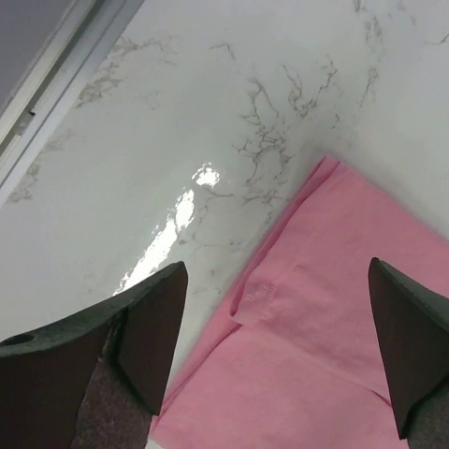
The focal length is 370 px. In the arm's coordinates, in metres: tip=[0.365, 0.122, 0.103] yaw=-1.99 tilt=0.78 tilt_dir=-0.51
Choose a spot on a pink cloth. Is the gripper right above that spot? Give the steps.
Pink cloth: pixel (282, 371)
Where the gripper would land: (265, 240)
Offset right in the picture ≈ 0.011 m
Offset up in the picture ≈ -0.093 m
Picture right, in the arm's axes = (cos(yaw), sin(yaw)) = (cos(-1.99), sin(-1.99)) = (-0.407, -0.913)
Picture up, in the arm's axes = (-sin(yaw), cos(yaw)) = (0.913, -0.407)
Move = offset right · picture right + offset up · picture up = 0.011 · (-0.407, -0.913) + (-0.093) · (0.913, -0.407) = (-0.089, 0.028) m
Target = tip + move = (0.365, 0.122) + (-0.089, 0.028) = (0.276, 0.150) m
Distance to move = √((-0.089)² + 0.028²) = 0.093 m
Lined up (within 0.02 m)? 0.093 ≥ 0.02, so no
